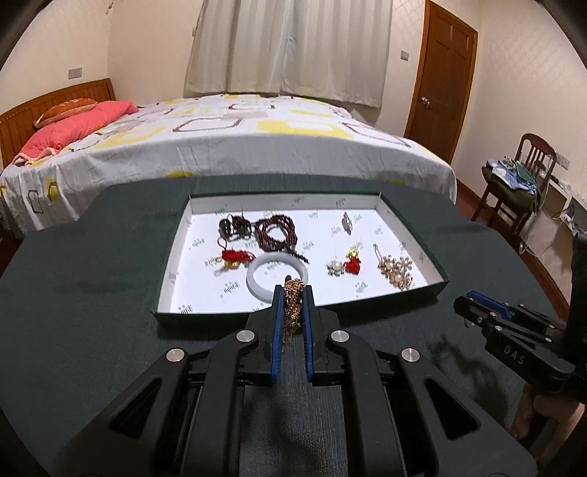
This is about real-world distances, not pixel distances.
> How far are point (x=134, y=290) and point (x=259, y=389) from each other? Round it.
roughly 18 centimeters
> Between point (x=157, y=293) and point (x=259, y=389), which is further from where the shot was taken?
Looks like point (x=157, y=293).
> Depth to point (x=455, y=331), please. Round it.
21 centimeters from the camera.
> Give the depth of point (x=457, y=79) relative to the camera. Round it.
Point (x=457, y=79) sits about 149 centimeters away.
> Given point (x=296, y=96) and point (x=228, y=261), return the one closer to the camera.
Point (x=228, y=261), by the look of it.
